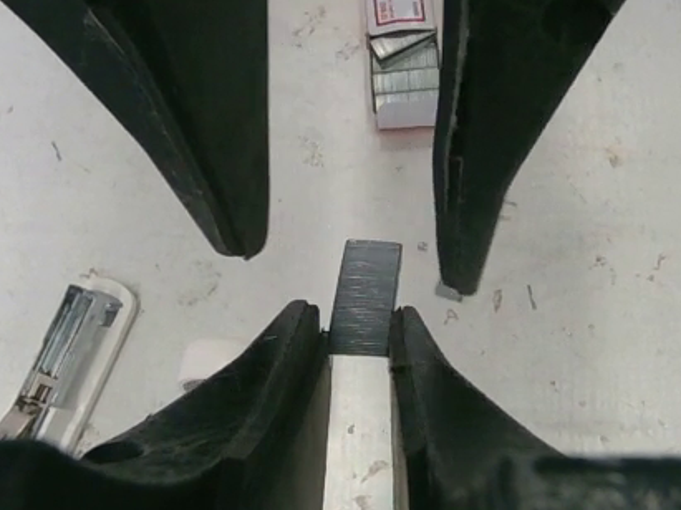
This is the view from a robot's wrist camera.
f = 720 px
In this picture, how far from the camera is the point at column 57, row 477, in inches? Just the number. 1.4
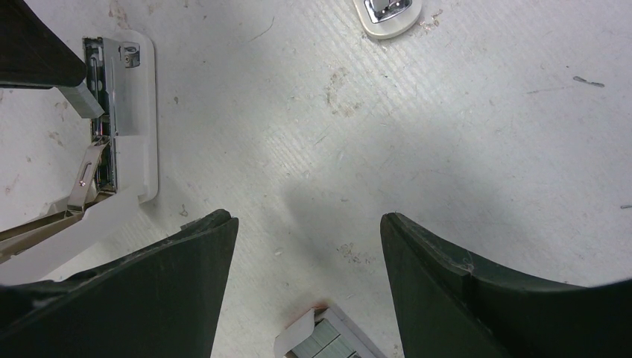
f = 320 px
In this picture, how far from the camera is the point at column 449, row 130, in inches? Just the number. 6.4
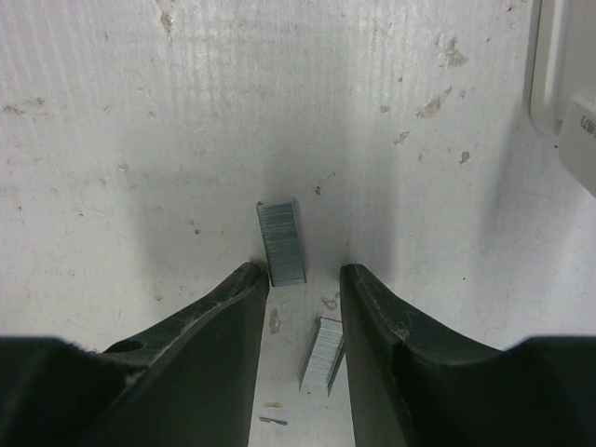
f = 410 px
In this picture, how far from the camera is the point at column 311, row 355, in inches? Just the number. 6.5
